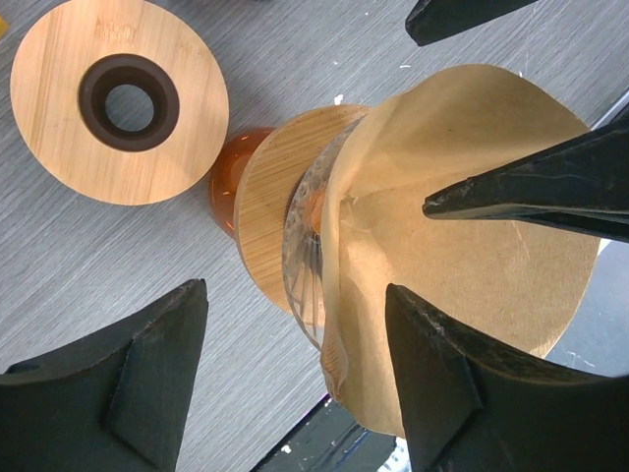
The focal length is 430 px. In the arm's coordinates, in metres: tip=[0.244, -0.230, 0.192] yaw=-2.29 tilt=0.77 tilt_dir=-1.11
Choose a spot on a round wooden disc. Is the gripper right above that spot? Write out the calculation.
Round wooden disc: pixel (88, 31)
Going straight down, the gripper lands at: (294, 289)
Gap right in the image ≈ -0.072 m
Gap up in the image ≈ 0.116 m
Image right, in the arm's axes = (cos(yaw), sin(yaw)) = (cos(-2.29), sin(-2.29)) = (-0.659, -0.752)
Image up, in the arm's axes = (-sin(yaw), cos(yaw)) = (0.752, -0.659)
Move = gap right · image right + gap up · image up = -0.072 · (-0.659, -0.752) + 0.116 · (0.752, -0.659) = (0.135, -0.022) m
New position = tip + move = (0.244, -0.230) + (0.135, -0.022) = (0.379, -0.252) m
Distance to move = √(0.135² + (-0.022)²) = 0.137 m
Lined up (within 0.02 m)? 0.137 ≥ 0.02, so no
